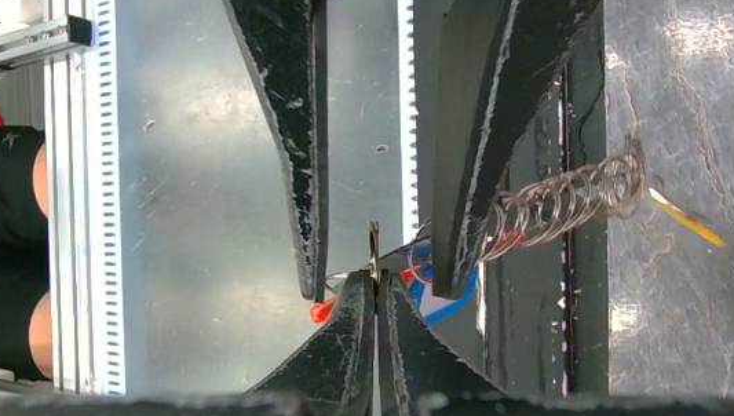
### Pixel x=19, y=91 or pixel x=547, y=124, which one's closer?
Pixel x=547, y=124.

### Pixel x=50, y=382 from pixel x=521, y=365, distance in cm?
60.0cm.

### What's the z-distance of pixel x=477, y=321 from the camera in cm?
45.3cm.

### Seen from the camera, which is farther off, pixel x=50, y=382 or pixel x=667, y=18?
Pixel x=50, y=382.

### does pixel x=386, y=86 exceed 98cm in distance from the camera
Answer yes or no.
No.

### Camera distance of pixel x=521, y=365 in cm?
43.9cm.

